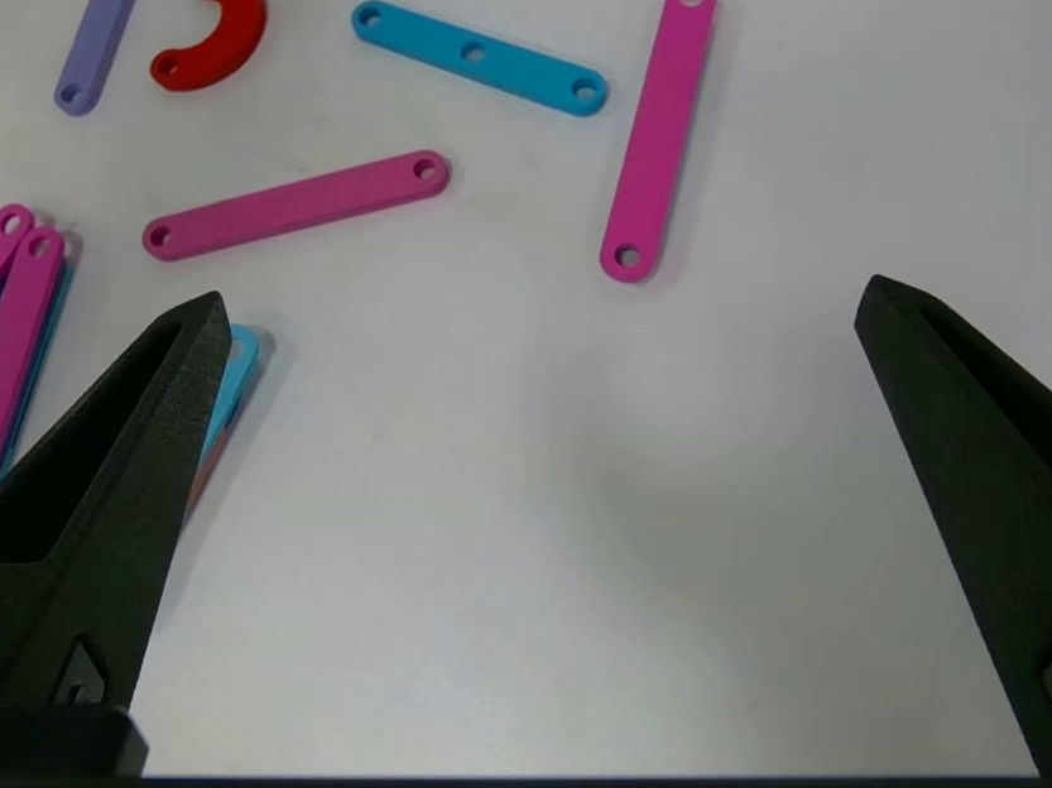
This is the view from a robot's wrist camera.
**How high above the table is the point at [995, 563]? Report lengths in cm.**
roughly 17.9cm

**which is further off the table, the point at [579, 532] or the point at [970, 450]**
the point at [970, 450]

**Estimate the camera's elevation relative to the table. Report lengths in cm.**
roughly 28.4cm

